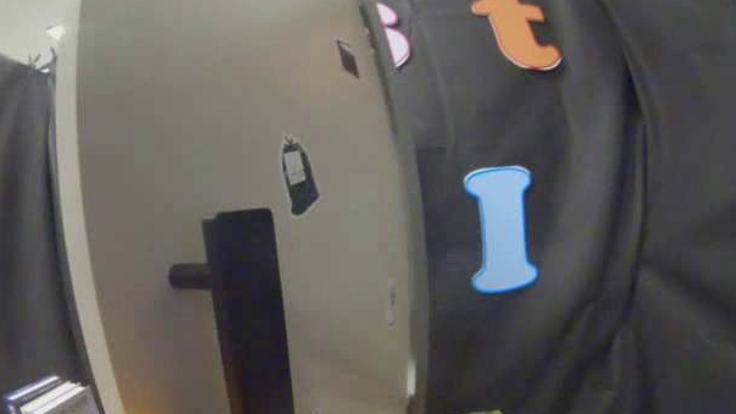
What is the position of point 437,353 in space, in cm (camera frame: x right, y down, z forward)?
(18.8, 40.0, 92.1)

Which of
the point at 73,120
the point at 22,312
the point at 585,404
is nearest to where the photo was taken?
the point at 73,120

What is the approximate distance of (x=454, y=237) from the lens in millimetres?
916

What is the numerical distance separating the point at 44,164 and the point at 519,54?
132.0 centimetres

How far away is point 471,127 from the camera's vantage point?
35.59 inches

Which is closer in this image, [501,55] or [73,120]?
[73,120]

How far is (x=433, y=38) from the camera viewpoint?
91.2 centimetres

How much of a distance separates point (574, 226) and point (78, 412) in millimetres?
1149

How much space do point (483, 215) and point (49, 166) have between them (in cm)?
118.2

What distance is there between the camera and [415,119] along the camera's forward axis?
0.920m

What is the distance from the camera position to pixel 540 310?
0.892 meters

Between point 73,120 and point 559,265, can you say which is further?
point 559,265

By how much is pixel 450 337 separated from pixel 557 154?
0.563m

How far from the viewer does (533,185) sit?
890 millimetres

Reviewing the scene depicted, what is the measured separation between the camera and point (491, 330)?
2.976ft

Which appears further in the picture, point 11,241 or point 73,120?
point 11,241

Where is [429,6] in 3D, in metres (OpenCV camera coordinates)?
(0.194, -0.594, 0.914)

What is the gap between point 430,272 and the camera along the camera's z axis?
0.923 metres

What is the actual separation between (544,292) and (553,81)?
1.892ft

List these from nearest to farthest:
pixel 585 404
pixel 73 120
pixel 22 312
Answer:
pixel 73 120, pixel 22 312, pixel 585 404

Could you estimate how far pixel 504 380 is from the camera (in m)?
0.907

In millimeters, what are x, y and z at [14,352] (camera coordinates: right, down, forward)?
(-849, 386, 627)

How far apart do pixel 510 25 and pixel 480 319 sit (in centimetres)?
83.6
